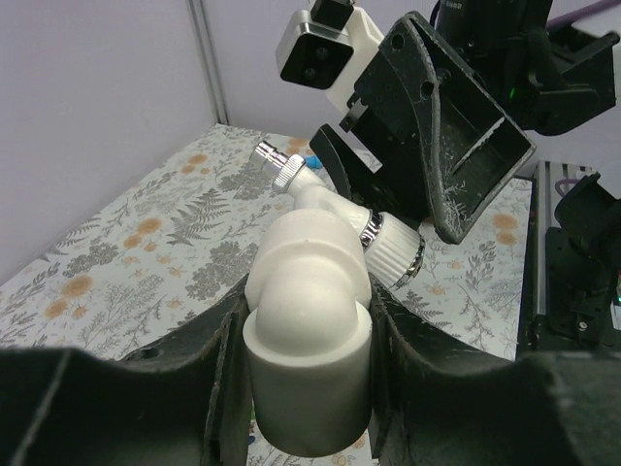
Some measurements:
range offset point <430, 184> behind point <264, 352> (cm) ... 9
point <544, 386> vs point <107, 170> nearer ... point <544, 386>
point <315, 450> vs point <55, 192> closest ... point <315, 450>
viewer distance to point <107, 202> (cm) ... 71
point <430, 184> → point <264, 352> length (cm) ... 12
